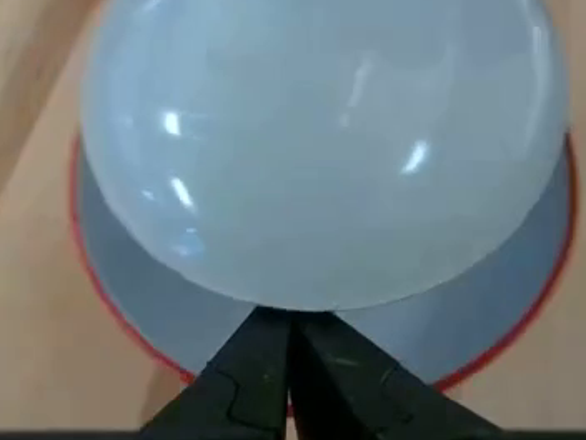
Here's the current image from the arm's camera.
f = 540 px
Check which of the spot at (223, 205) and the spot at (40, 94) is farther from the camera.
The spot at (40, 94), it's more distant.

the depth at the spot at (193, 270)?
I'd say 0.097 m.

Compute the norm of the vector from the spot at (223, 205) to the spot at (193, 270).
They're about 0.013 m apart.

Which sits in front relative to the camera, the spot at (193, 150) or the spot at (39, 229)?
Pretty sure it's the spot at (193, 150).

